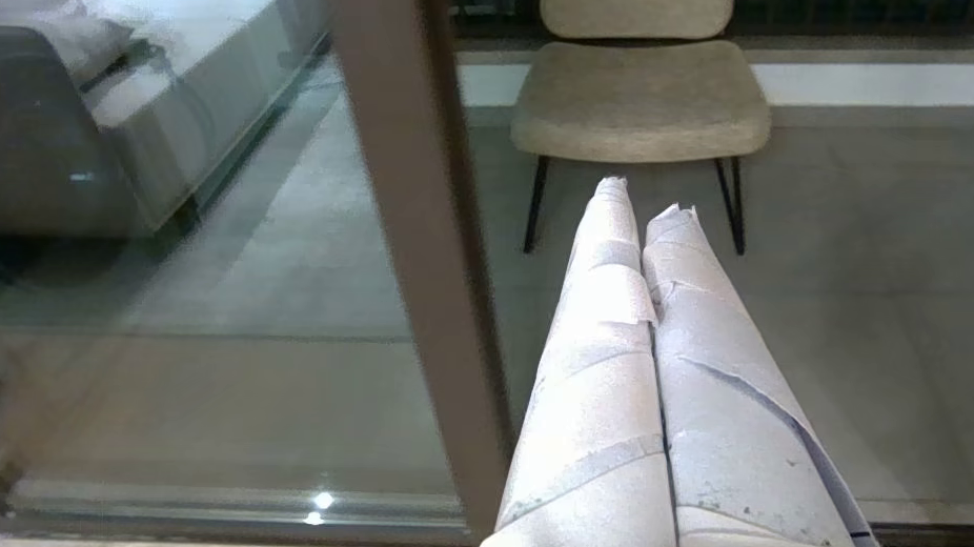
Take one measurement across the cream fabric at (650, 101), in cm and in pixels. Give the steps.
Physical size ≈ 62.0 cm
Edges: (517, 103), (764, 100)
Size in pixels = √((764 − 517)² + (103 − 100)²) = 247 px
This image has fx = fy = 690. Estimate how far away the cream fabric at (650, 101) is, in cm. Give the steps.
Depth = focal length × physical size / size in pixels = 690 × 62.0 / 247 = 173.2 cm
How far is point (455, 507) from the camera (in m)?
1.238
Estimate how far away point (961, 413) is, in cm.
151.4
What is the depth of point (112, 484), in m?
1.245
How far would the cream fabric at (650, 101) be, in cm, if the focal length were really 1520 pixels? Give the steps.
Depth = focal length × physical size / size in pixels = 1520 × 62.0 / 247 = 381.5 cm
